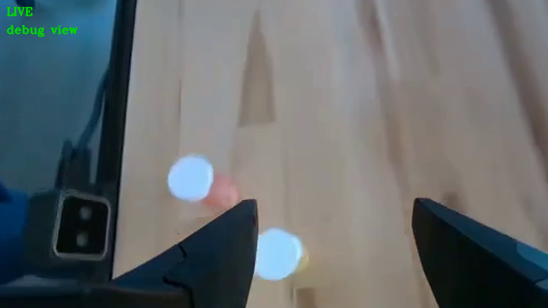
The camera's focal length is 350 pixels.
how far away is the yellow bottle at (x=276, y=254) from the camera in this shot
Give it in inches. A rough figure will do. 7
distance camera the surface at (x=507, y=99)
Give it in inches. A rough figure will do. 9
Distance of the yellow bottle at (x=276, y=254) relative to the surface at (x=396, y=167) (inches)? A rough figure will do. 4
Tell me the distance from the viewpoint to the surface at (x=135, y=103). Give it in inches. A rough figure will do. 12
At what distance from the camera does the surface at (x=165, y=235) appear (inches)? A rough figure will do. 11
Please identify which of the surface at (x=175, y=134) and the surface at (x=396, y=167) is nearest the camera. surface at (x=396, y=167)
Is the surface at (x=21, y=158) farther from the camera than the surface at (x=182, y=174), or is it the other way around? surface at (x=21, y=158)
